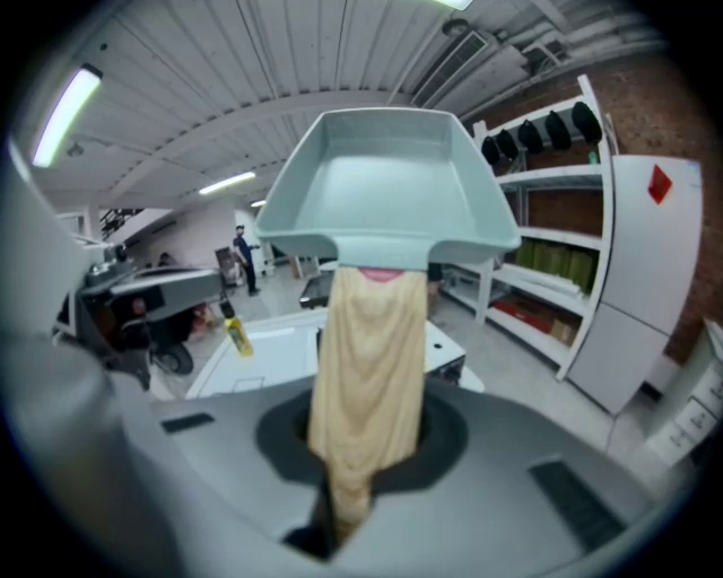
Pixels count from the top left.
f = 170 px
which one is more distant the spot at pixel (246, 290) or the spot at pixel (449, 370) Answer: The spot at pixel (246, 290).
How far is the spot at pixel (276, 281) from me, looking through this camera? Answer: ~448 cm.
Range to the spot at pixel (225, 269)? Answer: ~450 cm.
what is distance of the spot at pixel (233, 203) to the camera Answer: ~415 cm.
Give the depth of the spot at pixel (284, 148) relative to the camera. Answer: ~258 cm.
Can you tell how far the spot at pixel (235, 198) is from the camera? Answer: ~428 cm.
